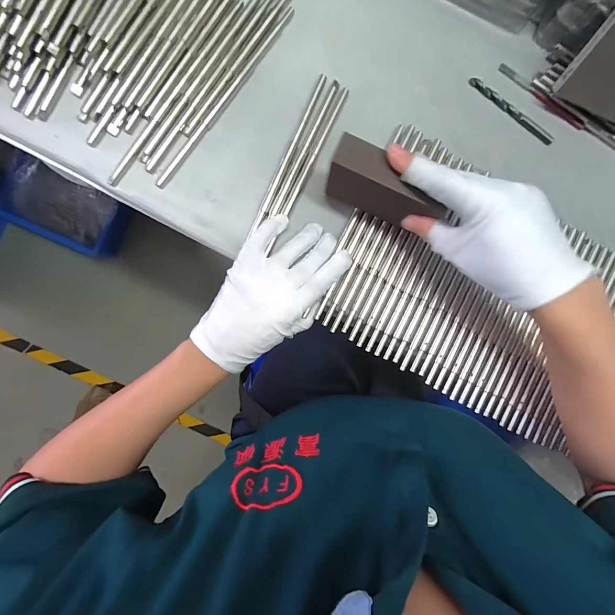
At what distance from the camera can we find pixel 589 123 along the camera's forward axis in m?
0.321

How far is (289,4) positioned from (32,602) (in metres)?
0.491

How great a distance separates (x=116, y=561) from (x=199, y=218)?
0.263 metres

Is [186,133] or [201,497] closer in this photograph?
[201,497]

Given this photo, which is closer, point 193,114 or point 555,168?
point 193,114

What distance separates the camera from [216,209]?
11.89 inches

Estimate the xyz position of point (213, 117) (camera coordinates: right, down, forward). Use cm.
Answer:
(-8.9, -18.1, 29.5)

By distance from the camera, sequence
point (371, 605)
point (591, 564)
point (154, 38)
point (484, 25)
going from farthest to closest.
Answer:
1. point (484, 25)
2. point (154, 38)
3. point (591, 564)
4. point (371, 605)

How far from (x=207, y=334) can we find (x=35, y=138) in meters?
0.242

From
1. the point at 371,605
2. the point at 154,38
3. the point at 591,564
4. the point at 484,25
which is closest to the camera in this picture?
the point at 371,605

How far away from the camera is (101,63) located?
0.274 m

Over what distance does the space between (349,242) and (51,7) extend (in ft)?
1.035

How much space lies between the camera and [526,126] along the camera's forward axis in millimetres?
320

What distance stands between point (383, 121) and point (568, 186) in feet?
0.676

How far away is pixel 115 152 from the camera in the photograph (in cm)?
29.0

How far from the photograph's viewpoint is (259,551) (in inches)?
6.78

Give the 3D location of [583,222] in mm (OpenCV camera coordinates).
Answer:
(288, -89, 324)

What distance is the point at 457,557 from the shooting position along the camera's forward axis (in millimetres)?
168

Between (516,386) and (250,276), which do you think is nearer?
(250,276)

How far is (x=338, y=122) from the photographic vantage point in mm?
307

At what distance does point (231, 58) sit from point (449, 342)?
1.132ft

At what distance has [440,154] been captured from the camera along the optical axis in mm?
312

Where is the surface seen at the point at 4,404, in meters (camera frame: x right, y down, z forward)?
(-1.272, 0.406, 1.306)
